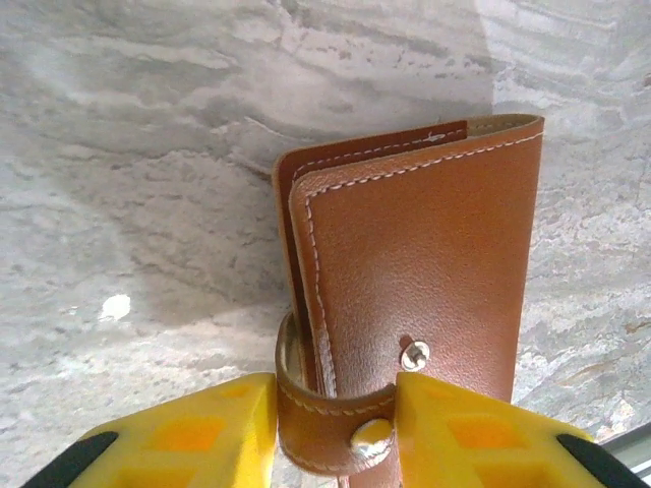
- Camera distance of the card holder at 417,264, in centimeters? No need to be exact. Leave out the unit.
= 10
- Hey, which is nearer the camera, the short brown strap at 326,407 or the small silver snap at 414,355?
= short brown strap
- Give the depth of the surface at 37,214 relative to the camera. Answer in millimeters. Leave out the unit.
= 87
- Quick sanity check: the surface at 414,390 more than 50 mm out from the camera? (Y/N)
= Y
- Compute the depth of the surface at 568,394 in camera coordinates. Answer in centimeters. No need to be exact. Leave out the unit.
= 19
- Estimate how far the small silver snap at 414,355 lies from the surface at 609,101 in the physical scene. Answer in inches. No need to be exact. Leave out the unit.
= 4
